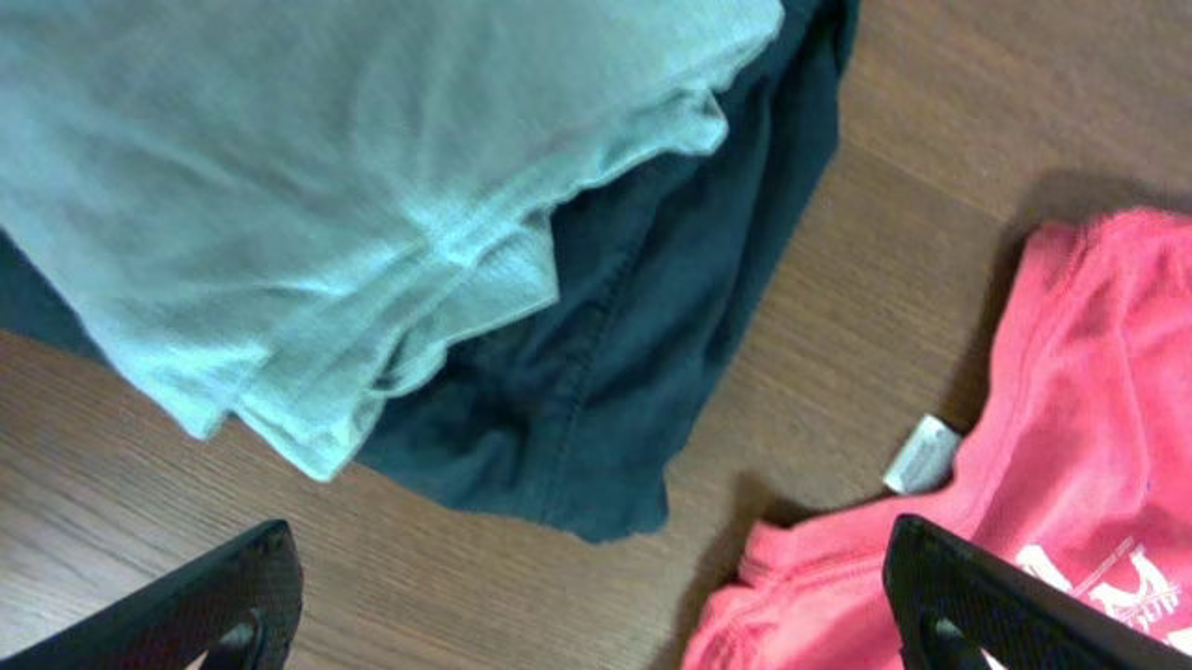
Query: Is the white tag at (921, 468) closer to the right or left edge of the photo?
Result: Right.
Query: Would the white tag at (921, 468) be in the half of this photo touching the neighbouring image if the neighbour went on the right?
Result: Yes.
